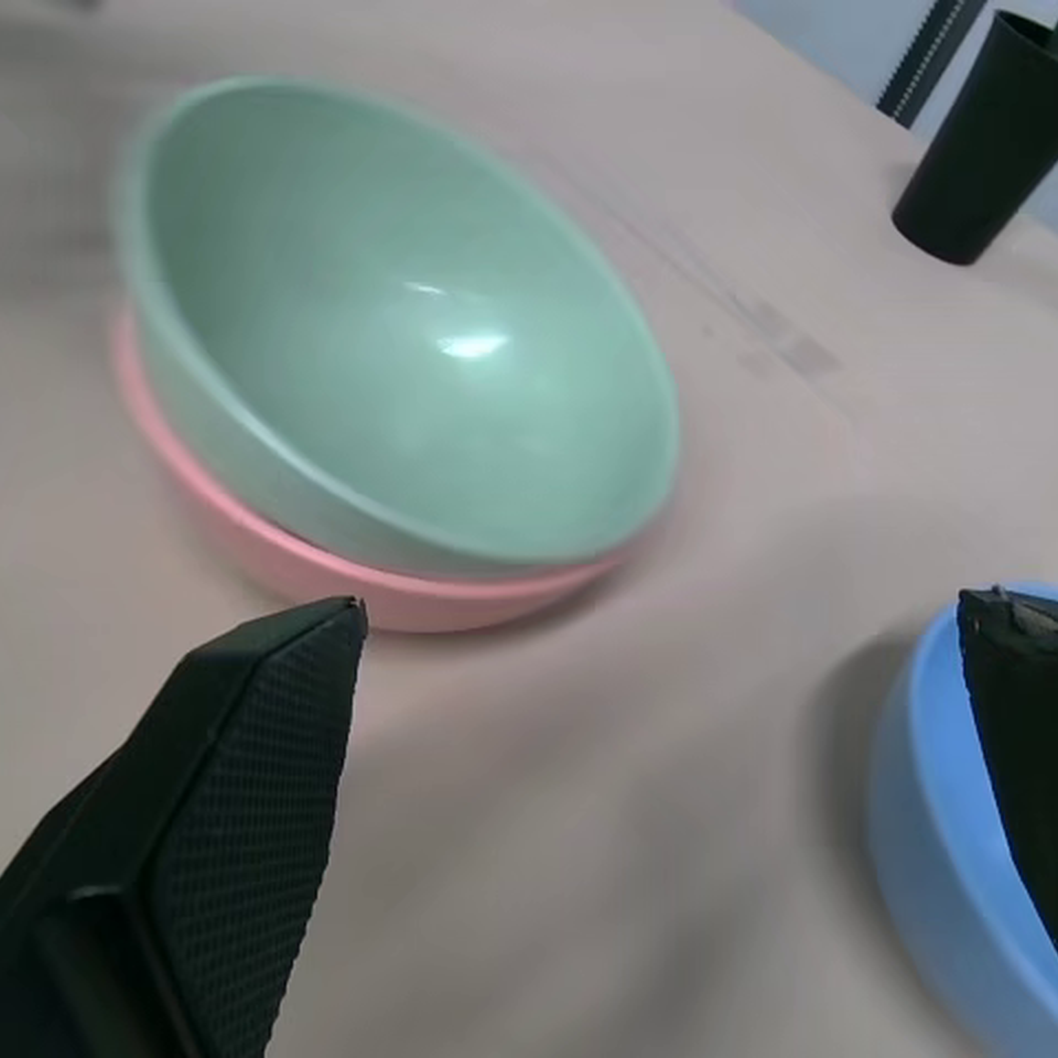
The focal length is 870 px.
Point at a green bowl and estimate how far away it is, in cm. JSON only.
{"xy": [402, 358], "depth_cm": 26.4}
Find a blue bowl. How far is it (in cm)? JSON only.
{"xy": [964, 915], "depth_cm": 16.7}
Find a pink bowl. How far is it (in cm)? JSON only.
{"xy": [298, 571], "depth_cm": 18.1}
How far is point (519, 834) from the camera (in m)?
0.197
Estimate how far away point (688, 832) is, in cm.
21.2
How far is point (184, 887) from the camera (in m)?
0.061
